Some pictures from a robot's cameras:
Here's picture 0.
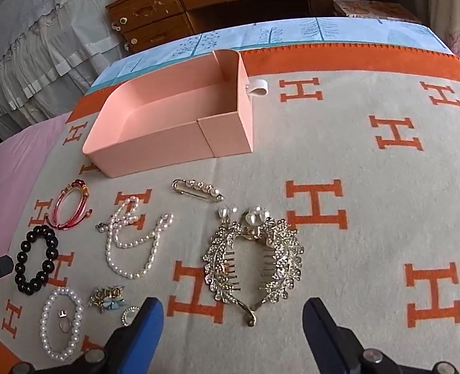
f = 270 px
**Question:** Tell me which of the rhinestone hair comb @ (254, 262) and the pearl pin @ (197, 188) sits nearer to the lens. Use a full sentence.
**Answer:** In this photo, of the rhinestone hair comb @ (254, 262) and the pearl pin @ (197, 188), the one closer to the camera is the rhinestone hair comb.

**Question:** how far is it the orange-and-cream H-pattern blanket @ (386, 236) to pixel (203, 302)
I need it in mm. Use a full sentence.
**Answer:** The 3D distance between the orange-and-cream H-pattern blanket @ (386, 236) and pixel (203, 302) comes to 142 millimetres.

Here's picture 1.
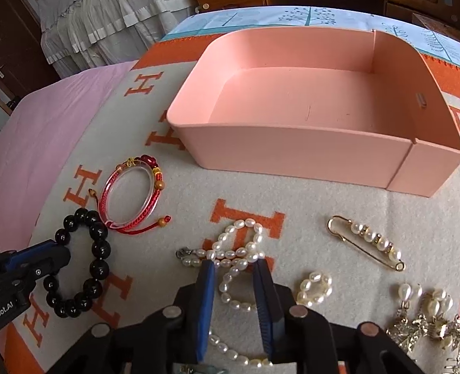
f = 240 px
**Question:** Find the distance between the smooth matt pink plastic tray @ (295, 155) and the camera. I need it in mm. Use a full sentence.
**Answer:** The estimated depth of the smooth matt pink plastic tray @ (295, 155) from the camera is 128 millimetres.

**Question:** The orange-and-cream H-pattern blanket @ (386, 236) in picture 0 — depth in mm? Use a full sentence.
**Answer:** Judging by eye, the orange-and-cream H-pattern blanket @ (386, 236) in picture 0 is 169 millimetres from the camera.

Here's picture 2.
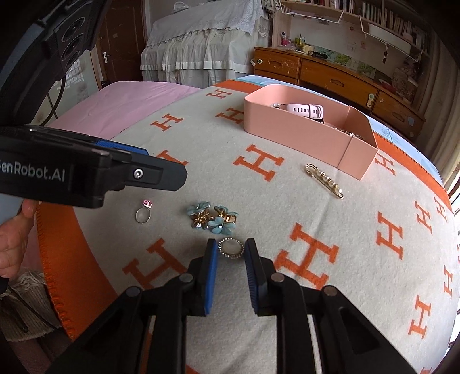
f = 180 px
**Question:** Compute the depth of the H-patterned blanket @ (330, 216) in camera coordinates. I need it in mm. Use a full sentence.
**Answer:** From where the picture was taken, the H-patterned blanket @ (330, 216) is about 144 millimetres away.

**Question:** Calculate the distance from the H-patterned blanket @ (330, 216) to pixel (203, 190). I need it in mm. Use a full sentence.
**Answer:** The direct distance between the H-patterned blanket @ (330, 216) and pixel (203, 190) works out to 123 millimetres.

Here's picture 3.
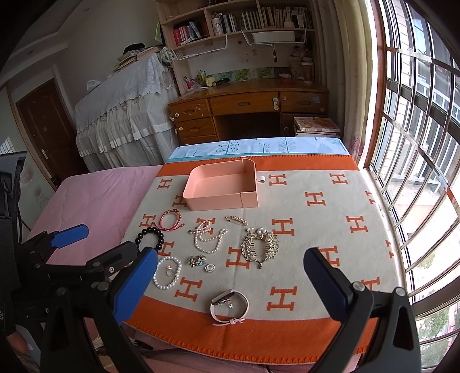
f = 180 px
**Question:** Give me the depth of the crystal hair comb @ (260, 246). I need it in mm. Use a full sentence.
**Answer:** The estimated depth of the crystal hair comb @ (260, 246) from the camera is 333 millimetres.

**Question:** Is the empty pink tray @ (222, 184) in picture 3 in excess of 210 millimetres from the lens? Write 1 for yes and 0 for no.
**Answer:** 1

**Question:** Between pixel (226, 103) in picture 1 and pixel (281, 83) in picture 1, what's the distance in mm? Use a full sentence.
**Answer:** The 3D distance between pixel (226, 103) in picture 1 and pixel (281, 83) in picture 1 comes to 53 millimetres.

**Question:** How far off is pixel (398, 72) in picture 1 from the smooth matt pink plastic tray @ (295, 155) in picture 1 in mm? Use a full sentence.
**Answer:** In the real scene, the smooth matt pink plastic tray @ (295, 155) in picture 1 and pixel (398, 72) in picture 1 are separated by 135 millimetres, point to point.

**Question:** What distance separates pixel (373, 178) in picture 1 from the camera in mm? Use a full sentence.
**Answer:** The camera sees pixel (373, 178) in picture 1 at a depth of 123 millimetres.

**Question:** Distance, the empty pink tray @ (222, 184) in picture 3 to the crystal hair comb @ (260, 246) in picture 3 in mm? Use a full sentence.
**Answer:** As the crow flies, the empty pink tray @ (222, 184) in picture 3 to the crystal hair comb @ (260, 246) in picture 3 is 212 millimetres.

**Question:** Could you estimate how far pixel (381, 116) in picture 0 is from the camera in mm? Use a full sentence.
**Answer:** Pixel (381, 116) in picture 0 appears at a camera distance of 232 millimetres.

